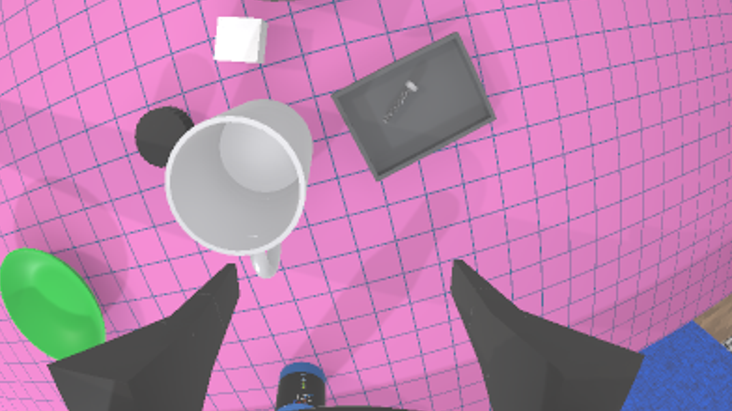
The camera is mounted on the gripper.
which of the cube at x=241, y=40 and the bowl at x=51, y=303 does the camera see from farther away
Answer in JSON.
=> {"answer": "bowl"}
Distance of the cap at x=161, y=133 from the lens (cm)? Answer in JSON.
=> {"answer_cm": 27.7}
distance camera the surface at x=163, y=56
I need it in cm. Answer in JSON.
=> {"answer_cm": 27.7}
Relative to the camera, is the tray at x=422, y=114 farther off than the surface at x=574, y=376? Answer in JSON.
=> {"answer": true}
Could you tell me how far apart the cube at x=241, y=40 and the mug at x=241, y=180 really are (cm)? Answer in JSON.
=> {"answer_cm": 11.2}
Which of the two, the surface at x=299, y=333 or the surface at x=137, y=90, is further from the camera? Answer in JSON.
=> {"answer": "surface at x=299, y=333"}
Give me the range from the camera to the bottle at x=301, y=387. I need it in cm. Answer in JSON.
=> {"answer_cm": 34.7}
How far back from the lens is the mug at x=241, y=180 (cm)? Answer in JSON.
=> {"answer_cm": 31.2}
